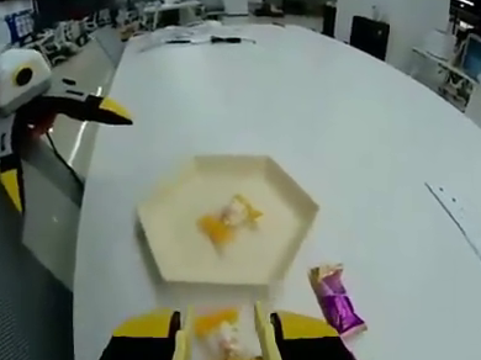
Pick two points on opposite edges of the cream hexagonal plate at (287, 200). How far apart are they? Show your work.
Physical span ≈ 20.9 cm
Opposite edges: (138, 205), (306, 235)
Span in the image = √((306 − 138)² + (235 − 205)²) = 171 px
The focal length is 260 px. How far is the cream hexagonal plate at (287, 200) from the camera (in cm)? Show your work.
Depth = focal length × physical span / span in the image = 260 × 20.9 / 171 = 31.8 cm
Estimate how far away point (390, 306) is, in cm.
23.7
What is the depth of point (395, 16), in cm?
173.7
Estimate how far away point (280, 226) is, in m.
0.318
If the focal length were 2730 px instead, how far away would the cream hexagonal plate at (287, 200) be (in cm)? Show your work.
Depth = focal length × physical span / span in the image = 2730 × 20.9 / 171 = 333.7 cm
